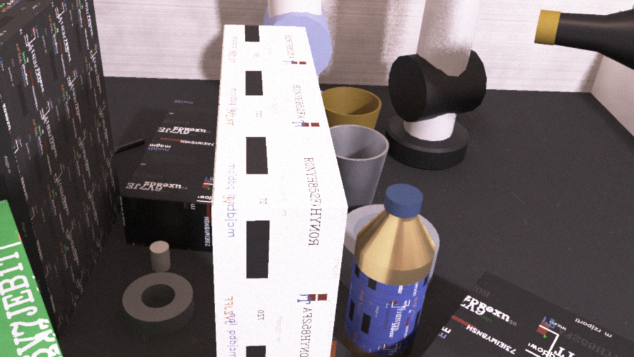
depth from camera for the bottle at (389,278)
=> around 49.6 centimeters
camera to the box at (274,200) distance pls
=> around 24.1 centimeters
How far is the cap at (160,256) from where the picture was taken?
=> around 62.6 centimeters
